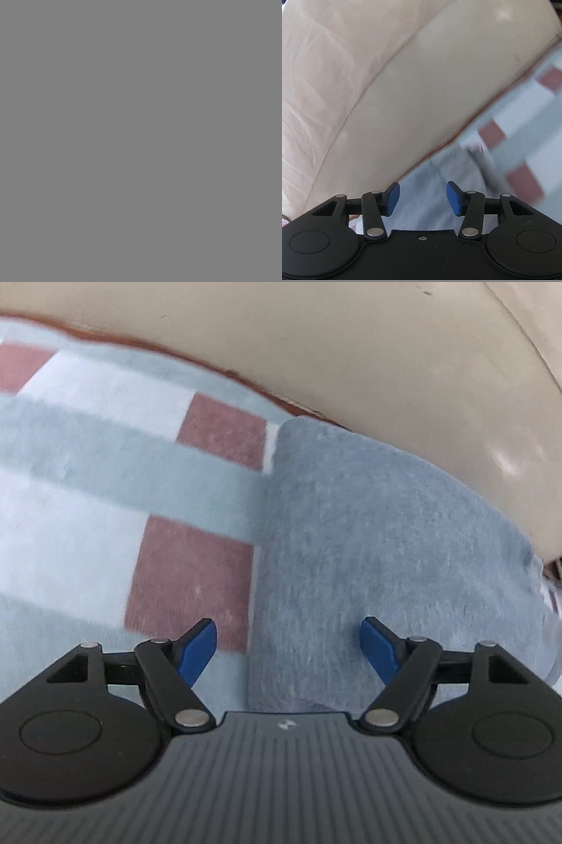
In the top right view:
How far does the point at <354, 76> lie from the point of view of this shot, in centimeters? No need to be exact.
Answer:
~33 centimeters
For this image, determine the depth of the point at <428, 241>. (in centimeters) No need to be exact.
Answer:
~5 centimeters
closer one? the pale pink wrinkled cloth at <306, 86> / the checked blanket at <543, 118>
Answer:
the checked blanket
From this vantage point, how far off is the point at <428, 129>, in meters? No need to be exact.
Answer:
~0.44 meters
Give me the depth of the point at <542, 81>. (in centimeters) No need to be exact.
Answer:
~25 centimeters
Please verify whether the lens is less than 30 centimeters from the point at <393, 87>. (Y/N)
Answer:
N
